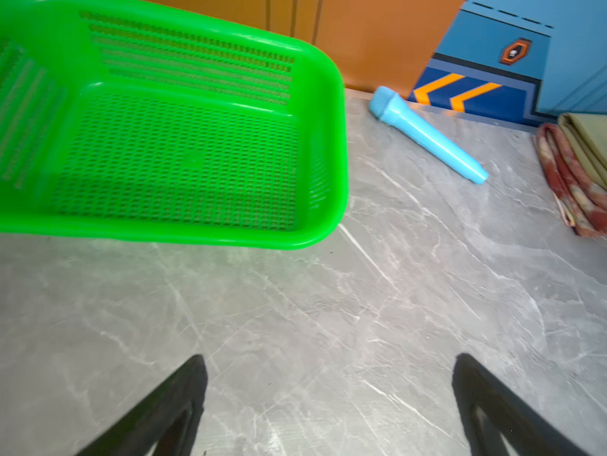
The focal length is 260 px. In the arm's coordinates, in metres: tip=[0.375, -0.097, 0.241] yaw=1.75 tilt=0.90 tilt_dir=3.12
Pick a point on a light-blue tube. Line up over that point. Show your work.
Light-blue tube: pixel (387, 106)
Spot straight below the gripper: (283, 351)
Offset right in the picture ≈ 0.143 m
Offset up in the picture ≈ 0.337 m
Picture right, in the arm's axes = (cos(yaw), sin(yaw)) = (cos(1.75), sin(1.75)) = (-0.178, 0.984)
Picture up, in the arm's axes = (-sin(yaw), cos(yaw)) = (-0.984, -0.178)
Move = offset right × picture right + offset up × picture up = 0.143 × (-0.178, 0.984) + 0.337 × (-0.984, -0.178) = (-0.357, 0.081) m
Goal = tip + move = (0.375, -0.097) + (-0.357, 0.081) = (0.018, -0.016) m
Length of the move = √((-0.357)² + 0.081²) = 0.366 m
Lined up before the move (within 0.02 m)? 0.366 ≥ 0.02, so no
